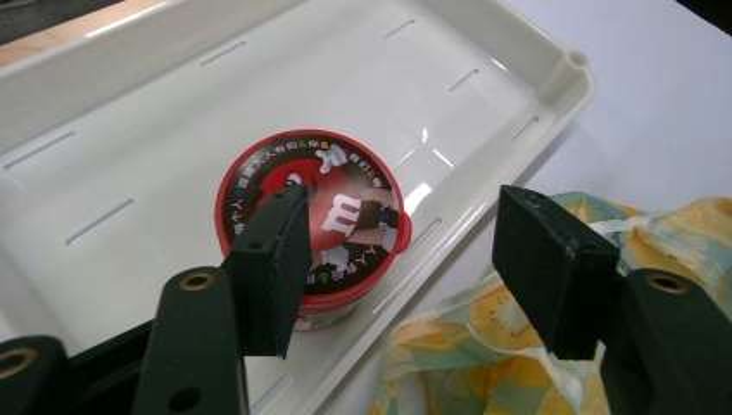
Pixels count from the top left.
farther object (point x=675, y=28 | point x=95, y=76):
Point x=675, y=28
point x=176, y=87 distance from viewpoint:
22.9cm
camera range to the white plastic tray at x=173, y=85:
22.9cm
point x=594, y=325 / the white plastic tray at x=173, y=85 distance:
24.7cm
camera depth of the crumpled cloth bag at x=466, y=338:
16.2cm
distance camera to point x=570, y=204:
19.4cm
